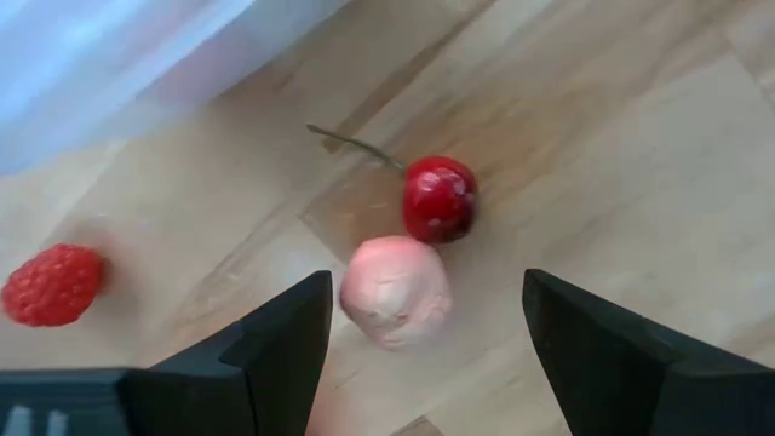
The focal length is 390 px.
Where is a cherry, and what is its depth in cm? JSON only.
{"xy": [438, 200], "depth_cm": 9.8}
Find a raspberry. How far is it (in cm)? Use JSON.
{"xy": [52, 285], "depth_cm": 12.0}
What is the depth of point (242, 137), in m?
0.118
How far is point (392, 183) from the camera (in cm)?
11.7
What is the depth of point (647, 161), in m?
0.108
